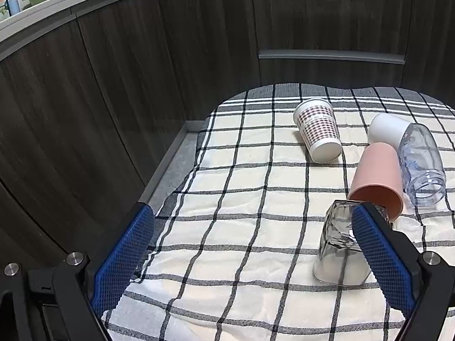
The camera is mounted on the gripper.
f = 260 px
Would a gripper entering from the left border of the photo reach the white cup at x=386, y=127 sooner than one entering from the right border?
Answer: No.
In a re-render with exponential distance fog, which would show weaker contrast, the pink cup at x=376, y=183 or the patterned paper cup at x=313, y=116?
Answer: The patterned paper cup.
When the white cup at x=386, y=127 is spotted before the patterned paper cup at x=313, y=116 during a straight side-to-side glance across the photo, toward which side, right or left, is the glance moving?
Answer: Left.
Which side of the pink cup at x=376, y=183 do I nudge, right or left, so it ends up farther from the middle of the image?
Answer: Left.
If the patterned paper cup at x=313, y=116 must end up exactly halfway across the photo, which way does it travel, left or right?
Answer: Left.
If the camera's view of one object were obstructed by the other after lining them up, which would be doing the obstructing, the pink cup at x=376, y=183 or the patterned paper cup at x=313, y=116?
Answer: The pink cup.
